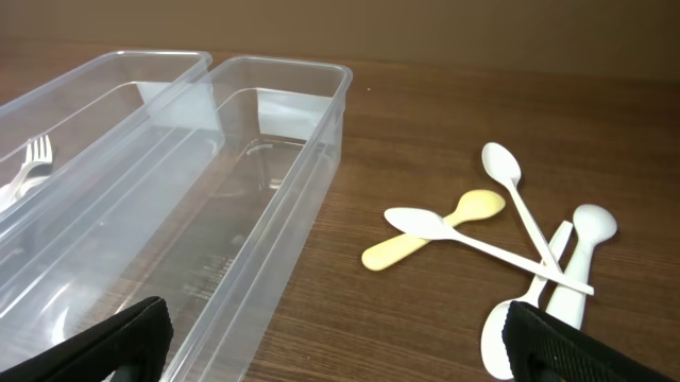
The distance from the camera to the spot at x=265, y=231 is 19.5 centimeters.
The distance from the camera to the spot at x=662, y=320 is 24.7 centimeters.
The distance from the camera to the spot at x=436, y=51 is 55.8 centimeters.
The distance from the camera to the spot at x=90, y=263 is 28.6 centimeters.
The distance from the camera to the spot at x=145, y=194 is 34.4 centimeters.
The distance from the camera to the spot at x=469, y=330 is 24.3 centimeters.
